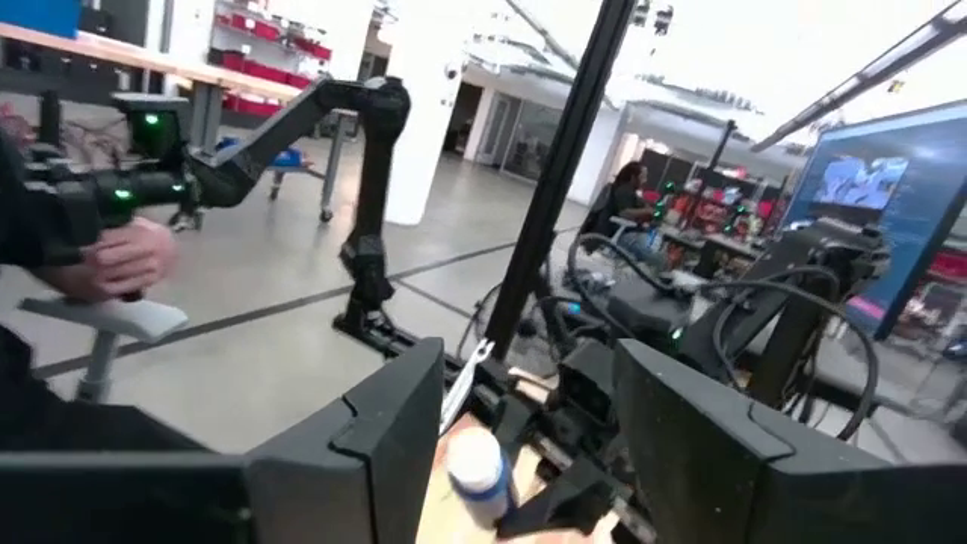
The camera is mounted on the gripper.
Operator: How distant is the white-capped bottle at (x=476, y=476) from the gripper fingertips?
Robot: 15.6 cm
